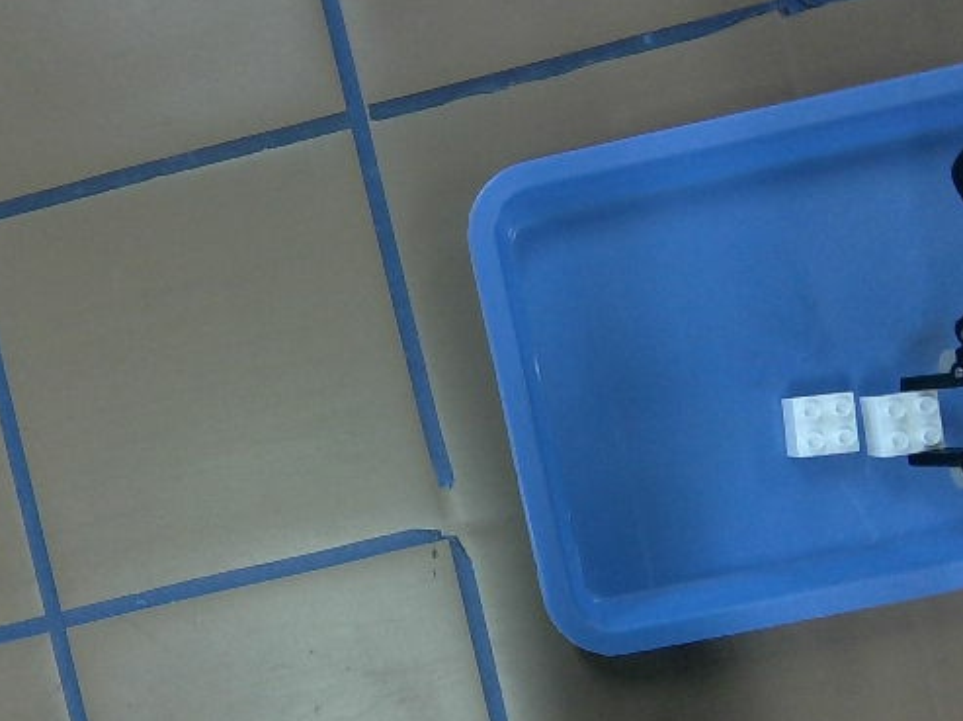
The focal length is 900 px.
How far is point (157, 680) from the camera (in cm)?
52.6
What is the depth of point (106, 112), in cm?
52.5
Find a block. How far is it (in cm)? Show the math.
Pixel: (821, 426)
Edge pixels: (786, 429), (855, 421)
Apparent size = √((855 - 786)² + (429 - 421)²) = 69 px
True size ≈ 3.6 cm
Depth = focal length · true size / apparent size = 900 · 3.6 / 69 = 47.0 cm
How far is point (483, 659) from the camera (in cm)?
51.4
